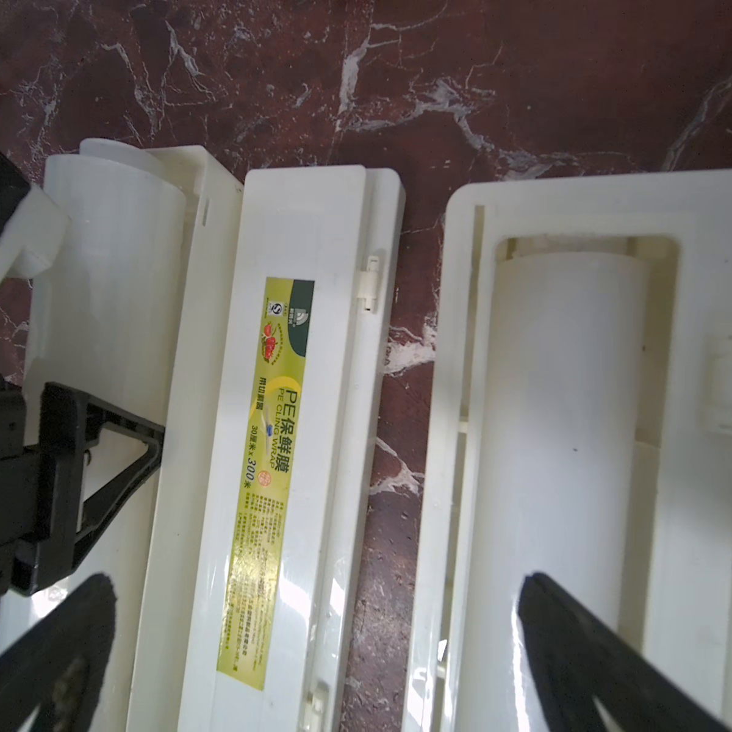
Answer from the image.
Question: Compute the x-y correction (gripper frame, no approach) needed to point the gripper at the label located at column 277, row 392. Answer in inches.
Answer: left 0.9 in, down 1.1 in

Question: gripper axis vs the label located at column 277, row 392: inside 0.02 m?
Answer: no

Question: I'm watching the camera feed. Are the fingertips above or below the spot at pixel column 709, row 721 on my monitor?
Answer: above

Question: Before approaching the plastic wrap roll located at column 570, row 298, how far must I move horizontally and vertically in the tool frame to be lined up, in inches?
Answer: right 3.6 in, up 1.6 in

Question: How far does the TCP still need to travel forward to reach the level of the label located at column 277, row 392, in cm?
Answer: ~13.4 cm

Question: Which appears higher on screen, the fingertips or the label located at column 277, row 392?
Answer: the label located at column 277, row 392

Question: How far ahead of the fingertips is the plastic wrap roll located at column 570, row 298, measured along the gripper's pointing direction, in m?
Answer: ~0.079 m

